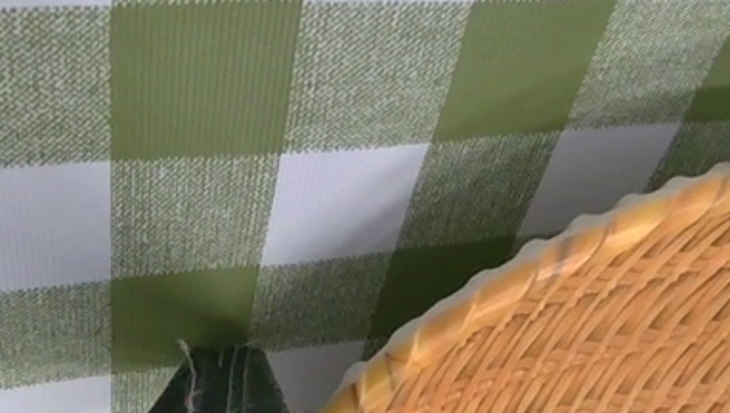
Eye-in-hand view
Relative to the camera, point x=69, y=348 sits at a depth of 136 mm.
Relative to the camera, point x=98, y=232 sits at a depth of 122 mm.
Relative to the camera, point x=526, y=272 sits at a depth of 134 mm.
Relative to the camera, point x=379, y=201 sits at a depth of 140 mm.
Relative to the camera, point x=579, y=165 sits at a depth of 152 mm.
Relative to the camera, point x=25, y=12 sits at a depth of 96 mm.
